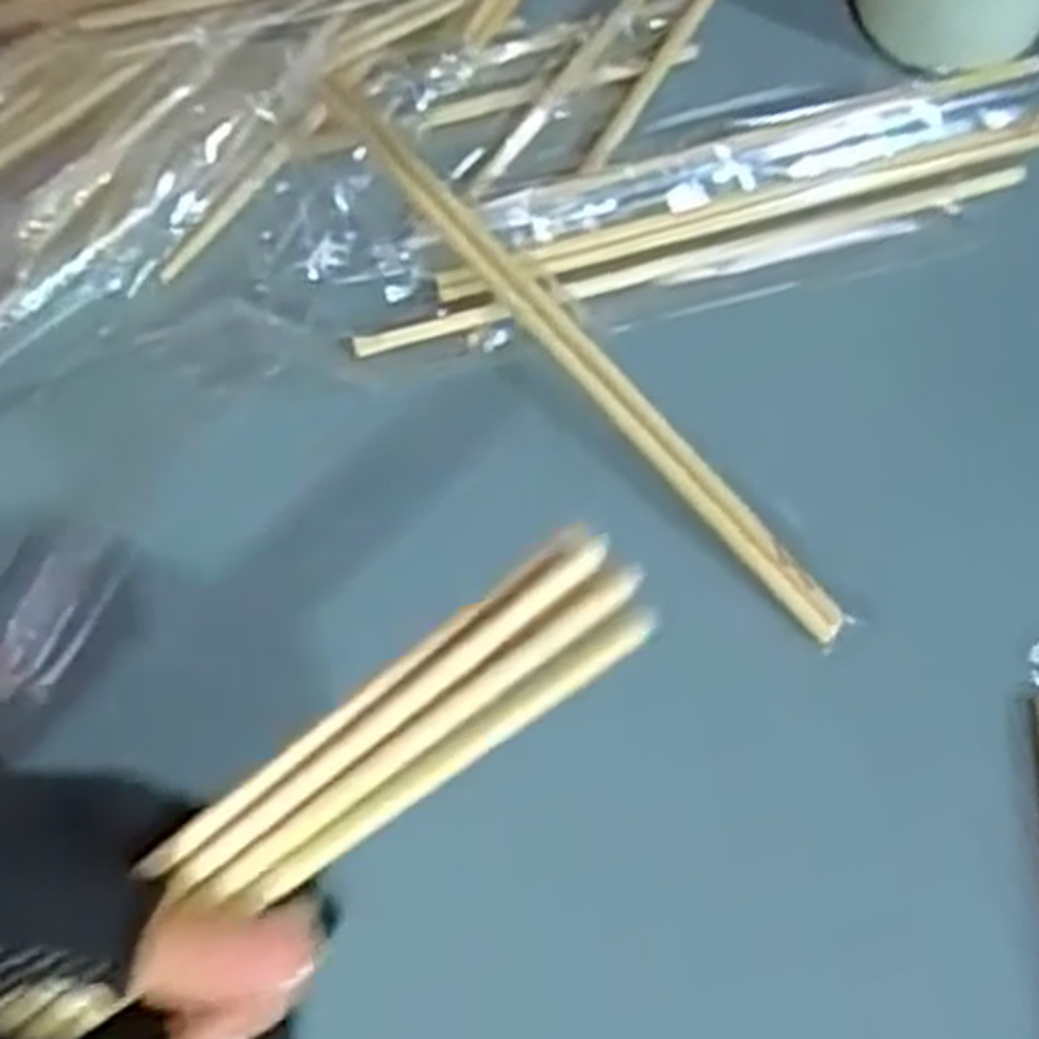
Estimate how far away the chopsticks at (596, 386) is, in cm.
42.5
